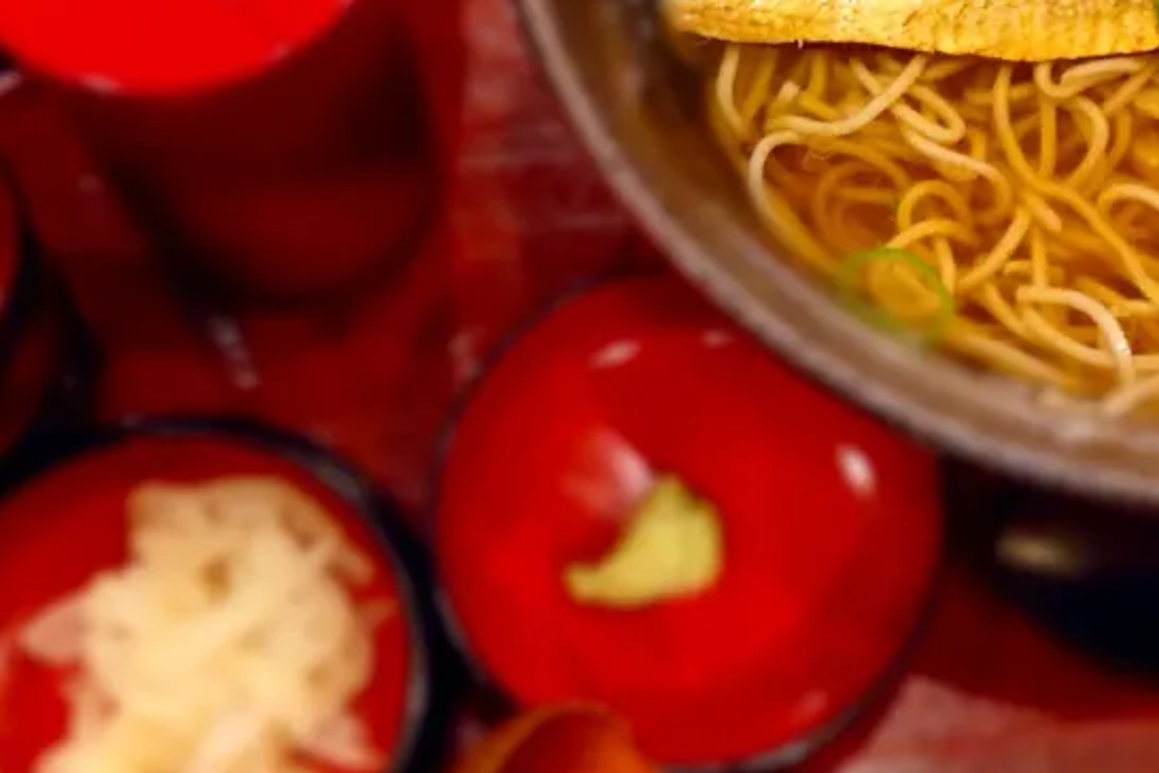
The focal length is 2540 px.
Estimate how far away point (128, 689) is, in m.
0.42
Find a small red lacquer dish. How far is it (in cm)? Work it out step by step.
Pixel: (763, 489)
Endpoints: (470, 400), (898, 663)
Size in pixels = √((898 - 470)² + (663 - 400)²) = 502 px
Real size ≈ 8.6 cm
Depth = focal length · real size / size in pixels = 2540 · 8.6 / 502 = 43.5 cm
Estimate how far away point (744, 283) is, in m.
0.32
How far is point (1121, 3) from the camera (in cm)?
36.1
